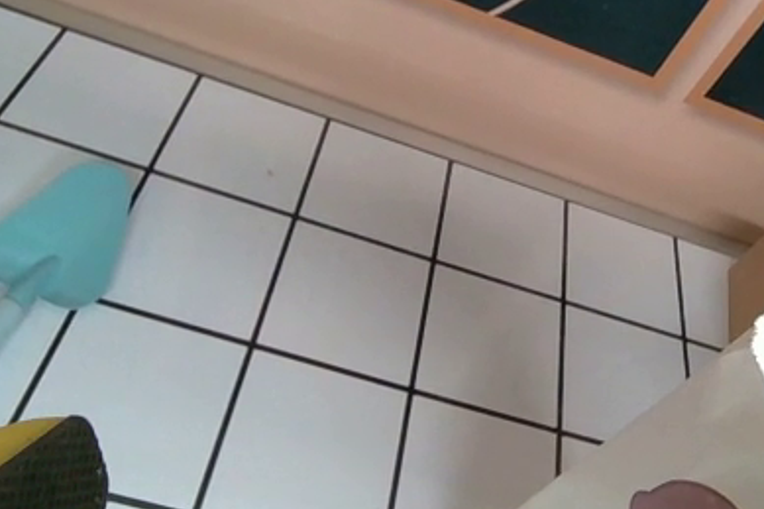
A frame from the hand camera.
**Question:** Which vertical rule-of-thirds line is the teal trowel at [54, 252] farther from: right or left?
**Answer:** right

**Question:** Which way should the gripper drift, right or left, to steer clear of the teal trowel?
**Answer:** right

